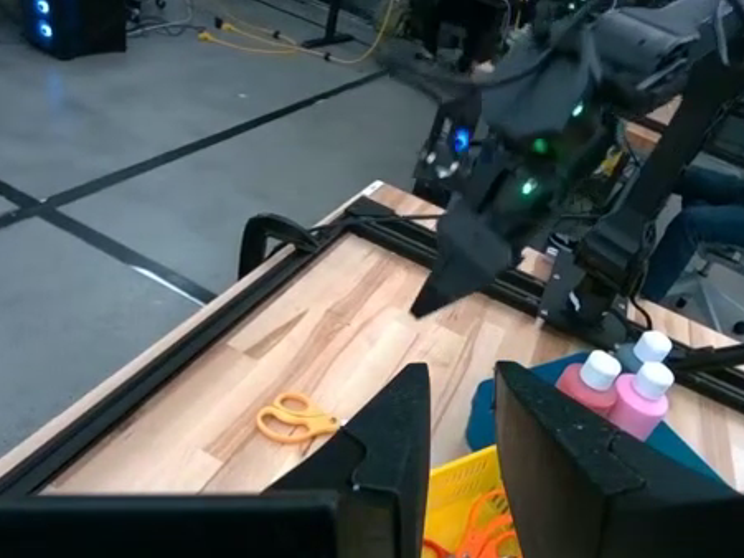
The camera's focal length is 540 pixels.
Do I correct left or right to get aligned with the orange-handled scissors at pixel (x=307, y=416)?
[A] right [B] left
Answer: B
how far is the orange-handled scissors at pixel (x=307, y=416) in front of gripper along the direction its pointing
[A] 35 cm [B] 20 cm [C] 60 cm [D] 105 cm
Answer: A
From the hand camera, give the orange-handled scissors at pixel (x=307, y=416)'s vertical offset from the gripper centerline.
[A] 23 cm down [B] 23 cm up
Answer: A
